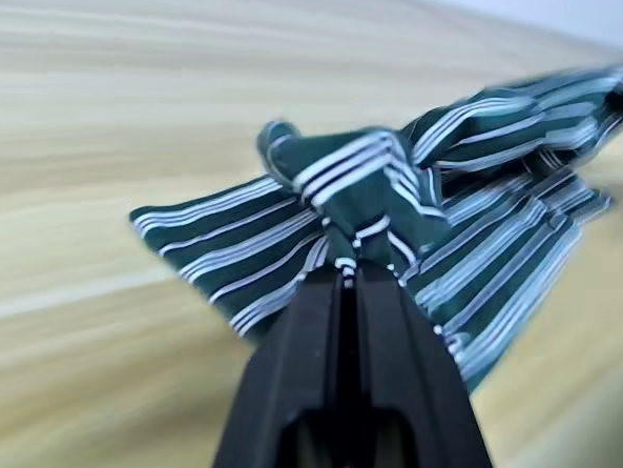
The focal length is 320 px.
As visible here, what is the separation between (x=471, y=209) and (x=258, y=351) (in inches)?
7.75

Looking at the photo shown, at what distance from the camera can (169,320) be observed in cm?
14.4

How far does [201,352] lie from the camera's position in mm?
137

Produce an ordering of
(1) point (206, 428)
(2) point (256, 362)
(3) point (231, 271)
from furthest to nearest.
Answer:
(3) point (231, 271), (1) point (206, 428), (2) point (256, 362)

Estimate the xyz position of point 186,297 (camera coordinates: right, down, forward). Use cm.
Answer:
(-6.0, 3.0, 15.3)

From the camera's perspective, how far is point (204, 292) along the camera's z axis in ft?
0.49

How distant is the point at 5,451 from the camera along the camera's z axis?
0.10 m

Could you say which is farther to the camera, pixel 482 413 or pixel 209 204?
pixel 209 204

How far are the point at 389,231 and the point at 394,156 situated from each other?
27 mm

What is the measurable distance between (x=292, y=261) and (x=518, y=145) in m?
0.16

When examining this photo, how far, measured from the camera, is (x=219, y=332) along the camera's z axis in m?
0.14

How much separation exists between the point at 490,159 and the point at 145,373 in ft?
0.70

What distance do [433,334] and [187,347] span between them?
0.11 metres

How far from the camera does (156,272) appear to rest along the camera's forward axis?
15.8 cm

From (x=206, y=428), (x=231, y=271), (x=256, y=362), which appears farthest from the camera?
(x=231, y=271)

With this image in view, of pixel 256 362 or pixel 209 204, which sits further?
pixel 209 204

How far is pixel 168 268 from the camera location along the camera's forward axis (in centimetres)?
16.1

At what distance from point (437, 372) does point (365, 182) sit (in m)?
0.07

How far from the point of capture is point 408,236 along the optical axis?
117 millimetres

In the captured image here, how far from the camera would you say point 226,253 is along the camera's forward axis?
160 mm

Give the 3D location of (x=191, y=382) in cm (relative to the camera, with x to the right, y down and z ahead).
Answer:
(-4.9, 6.1, 12.9)

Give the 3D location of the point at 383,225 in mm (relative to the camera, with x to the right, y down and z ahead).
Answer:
(24, -3, 106)
